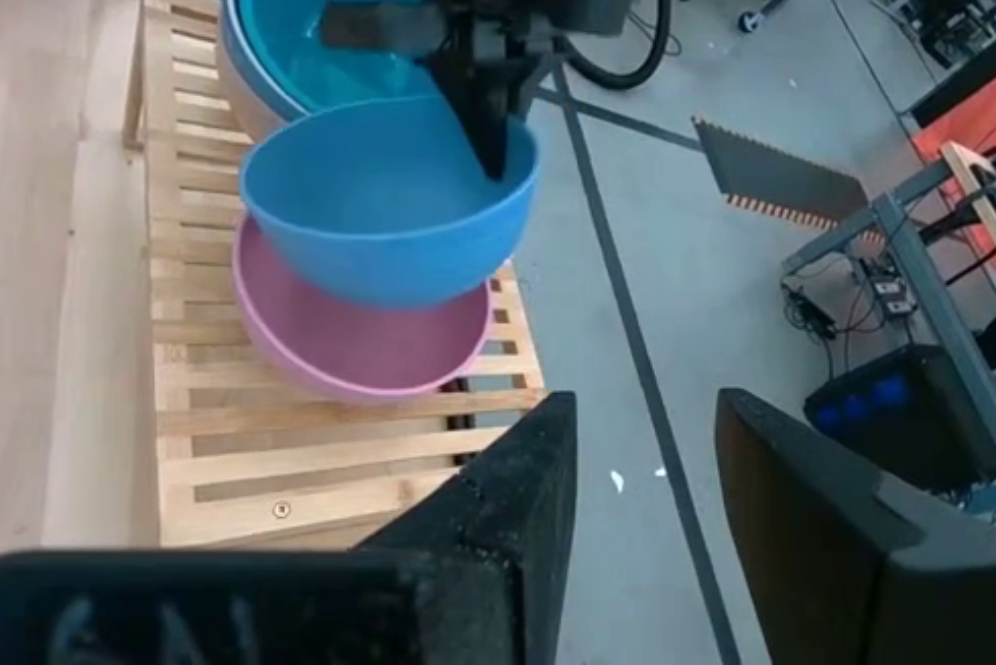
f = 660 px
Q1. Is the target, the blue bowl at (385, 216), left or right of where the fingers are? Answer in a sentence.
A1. The side of the gripper that the blue bowl at (385, 216) is on is the left.

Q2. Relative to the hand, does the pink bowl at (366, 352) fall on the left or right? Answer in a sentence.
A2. With respect to the fingers, the pink bowl at (366, 352) is located on the left.

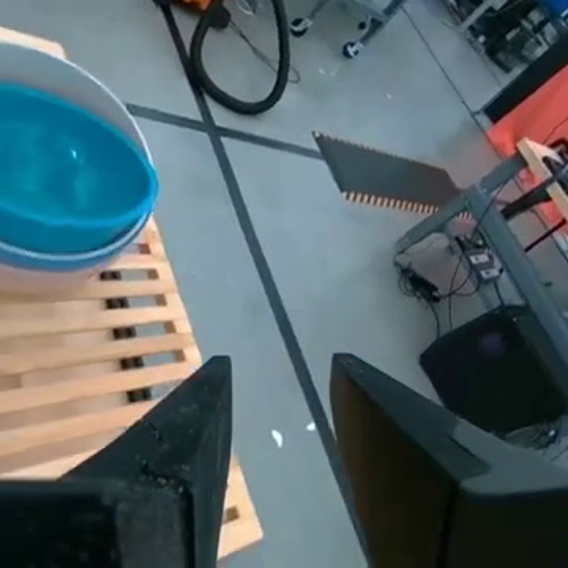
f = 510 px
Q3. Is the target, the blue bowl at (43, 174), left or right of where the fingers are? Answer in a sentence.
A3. The side of the gripper that the blue bowl at (43, 174) is on is the left.

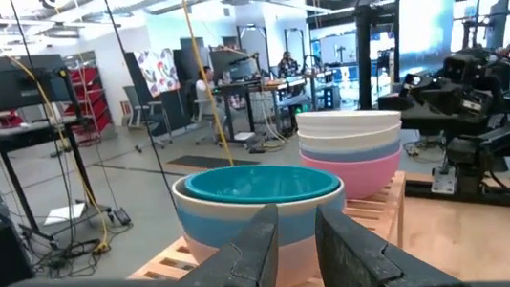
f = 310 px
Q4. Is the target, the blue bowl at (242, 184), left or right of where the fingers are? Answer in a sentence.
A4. The side of the gripper that the blue bowl at (242, 184) is on is the left.

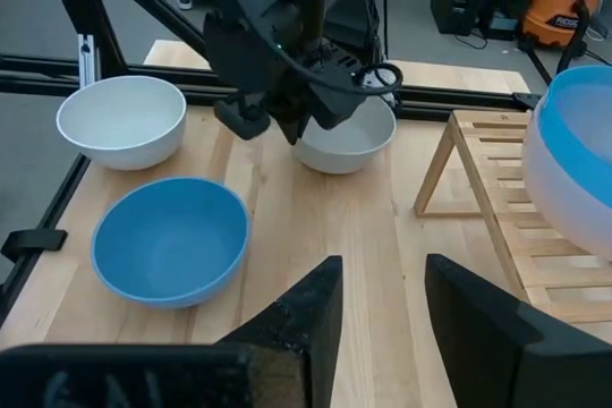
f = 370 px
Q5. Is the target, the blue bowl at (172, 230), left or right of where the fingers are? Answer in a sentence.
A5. The side of the gripper that the blue bowl at (172, 230) is on is the left.

